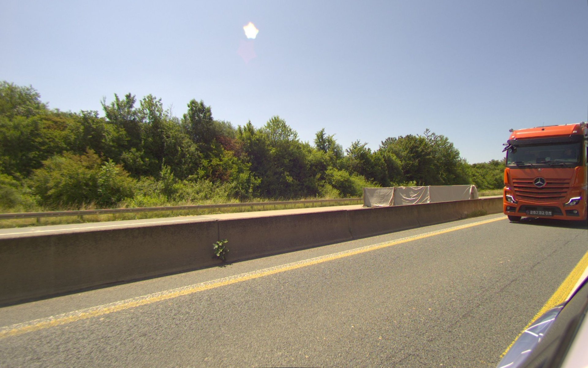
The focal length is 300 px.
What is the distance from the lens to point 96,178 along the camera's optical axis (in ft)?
78.8

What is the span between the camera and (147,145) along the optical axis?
30733mm

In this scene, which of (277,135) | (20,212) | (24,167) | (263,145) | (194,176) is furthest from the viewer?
(277,135)

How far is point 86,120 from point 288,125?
22611mm

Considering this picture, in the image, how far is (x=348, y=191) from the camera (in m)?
41.4

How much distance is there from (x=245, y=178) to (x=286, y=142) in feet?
35.9

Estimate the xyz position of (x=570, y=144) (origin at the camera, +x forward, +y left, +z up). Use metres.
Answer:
(12.43, -11.45, 1.40)

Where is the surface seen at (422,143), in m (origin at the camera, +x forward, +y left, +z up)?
(65.41, -28.44, 7.67)

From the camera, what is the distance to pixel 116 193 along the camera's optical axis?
25.0m

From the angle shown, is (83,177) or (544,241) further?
(83,177)

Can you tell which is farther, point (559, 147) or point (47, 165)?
point (47, 165)

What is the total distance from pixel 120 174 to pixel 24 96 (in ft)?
44.2

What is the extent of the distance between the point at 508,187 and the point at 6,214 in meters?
25.3

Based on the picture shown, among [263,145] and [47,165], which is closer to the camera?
[47,165]

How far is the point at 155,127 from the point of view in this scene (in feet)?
110

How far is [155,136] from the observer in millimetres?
34815

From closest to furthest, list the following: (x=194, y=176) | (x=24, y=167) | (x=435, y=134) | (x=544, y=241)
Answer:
(x=544, y=241)
(x=24, y=167)
(x=194, y=176)
(x=435, y=134)

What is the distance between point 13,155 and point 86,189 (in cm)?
687

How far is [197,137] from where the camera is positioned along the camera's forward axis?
3726cm

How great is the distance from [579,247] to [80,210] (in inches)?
926

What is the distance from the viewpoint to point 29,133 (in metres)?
26.4

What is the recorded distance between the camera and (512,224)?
11303 mm

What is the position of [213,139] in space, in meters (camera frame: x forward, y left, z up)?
(34.42, 8.61, 4.49)
